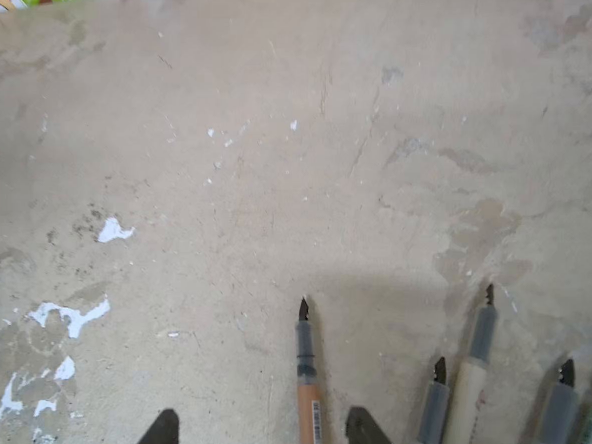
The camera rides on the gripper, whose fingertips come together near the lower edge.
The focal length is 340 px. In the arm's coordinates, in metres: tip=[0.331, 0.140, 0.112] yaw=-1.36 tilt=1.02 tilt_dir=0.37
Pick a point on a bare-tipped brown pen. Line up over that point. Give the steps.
Bare-tipped brown pen: pixel (311, 432)
Where the gripper would land: (301, 439)
Gap right in the picture ~ 0.006 m
Gap up in the picture ~ 0.003 m
Picture right, in the arm's axes = (cos(yaw), sin(yaw)) = (cos(-1.36), sin(-1.36)) = (0.209, -0.978)
Picture up, in the arm's axes = (-sin(yaw), cos(yaw)) = (0.978, 0.209)
Move = gap right * picture right + gap up * picture up = 0.006 * (0.209, -0.978) + 0.003 * (0.978, 0.209) = (0.004, -0.005) m
Goal = tip + move = (0.331, 0.140) + (0.004, -0.005) = (0.335, 0.135) m
Length of the move = sqrt(0.004**2 + (-0.005)**2) = 0.006 m
Lined up before moving (within 0.02 m)? 0.006 < 0.02, so yes
